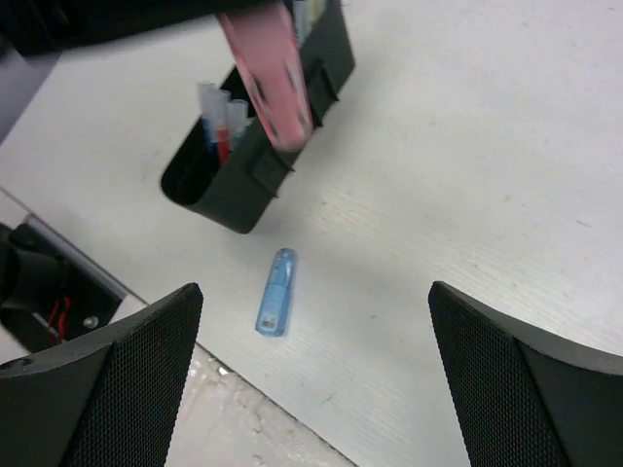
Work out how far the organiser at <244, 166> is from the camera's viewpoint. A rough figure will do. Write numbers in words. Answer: three hundred thirty-six millimetres
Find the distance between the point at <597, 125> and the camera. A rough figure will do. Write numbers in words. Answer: three hundred thirty-eight millimetres
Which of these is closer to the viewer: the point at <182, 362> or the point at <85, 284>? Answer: the point at <182, 362>
